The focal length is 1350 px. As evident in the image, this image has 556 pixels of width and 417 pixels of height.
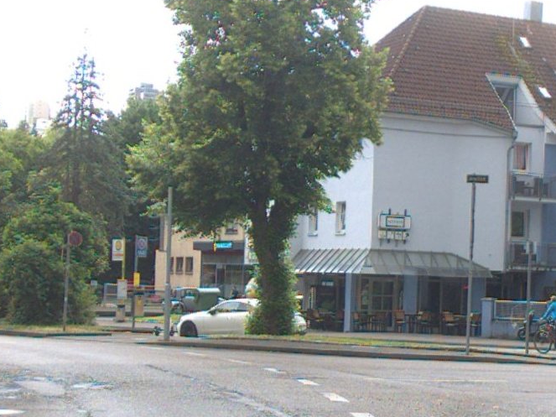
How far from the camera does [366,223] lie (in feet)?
187

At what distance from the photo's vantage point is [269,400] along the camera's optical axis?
17.9 meters

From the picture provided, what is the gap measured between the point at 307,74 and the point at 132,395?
20.1 metres

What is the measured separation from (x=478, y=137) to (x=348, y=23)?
23.9 meters

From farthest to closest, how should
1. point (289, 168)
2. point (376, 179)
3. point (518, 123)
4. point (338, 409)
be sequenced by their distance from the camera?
1. point (518, 123)
2. point (376, 179)
3. point (289, 168)
4. point (338, 409)

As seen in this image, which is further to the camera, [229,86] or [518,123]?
[518,123]

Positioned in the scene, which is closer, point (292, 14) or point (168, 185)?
point (292, 14)

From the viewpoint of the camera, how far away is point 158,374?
73.8 feet

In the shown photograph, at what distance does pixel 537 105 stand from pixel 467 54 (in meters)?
4.20

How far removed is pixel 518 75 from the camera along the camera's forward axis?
205 ft

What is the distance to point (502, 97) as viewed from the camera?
63.7 meters

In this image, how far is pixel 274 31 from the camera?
111 feet

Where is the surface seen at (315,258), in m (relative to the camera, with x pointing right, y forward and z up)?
(1.71, 60.67, -2.13)

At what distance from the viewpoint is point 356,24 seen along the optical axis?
35754 mm

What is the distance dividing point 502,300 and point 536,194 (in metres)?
4.90

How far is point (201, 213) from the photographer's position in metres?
38.7

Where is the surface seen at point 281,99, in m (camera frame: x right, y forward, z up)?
(0.10, 36.04, 2.74)

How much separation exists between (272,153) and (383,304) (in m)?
24.4

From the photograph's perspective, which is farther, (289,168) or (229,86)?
(289,168)

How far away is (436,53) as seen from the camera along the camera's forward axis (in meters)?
61.4

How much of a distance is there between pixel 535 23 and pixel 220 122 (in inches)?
1255

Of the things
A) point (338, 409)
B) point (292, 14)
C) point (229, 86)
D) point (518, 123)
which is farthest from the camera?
point (518, 123)

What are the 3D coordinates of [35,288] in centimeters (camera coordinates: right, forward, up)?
(-770, 4364, -243)
